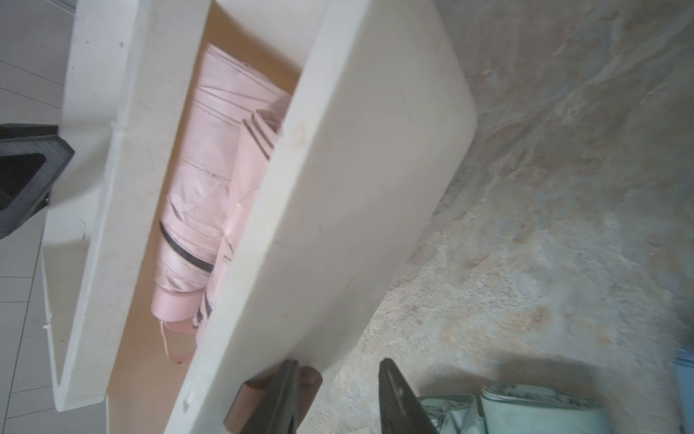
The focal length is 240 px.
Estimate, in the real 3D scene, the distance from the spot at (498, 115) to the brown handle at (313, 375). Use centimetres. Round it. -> The straight-line distance between the spot at (498, 115) and the brown handle at (313, 375) is 26 cm.
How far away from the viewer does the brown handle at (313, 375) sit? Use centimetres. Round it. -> Relative to the camera, the brown handle at (313, 375) sits at a depth of 10 cm.
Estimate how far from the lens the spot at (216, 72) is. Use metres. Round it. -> Relative to the camera, the spot at (216, 72) sits at a depth of 0.10 m.
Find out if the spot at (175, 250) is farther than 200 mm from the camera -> No
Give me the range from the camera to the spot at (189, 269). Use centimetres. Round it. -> The spot at (189, 269) appears at a camera distance of 13 cm.
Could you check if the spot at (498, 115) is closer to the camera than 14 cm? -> No
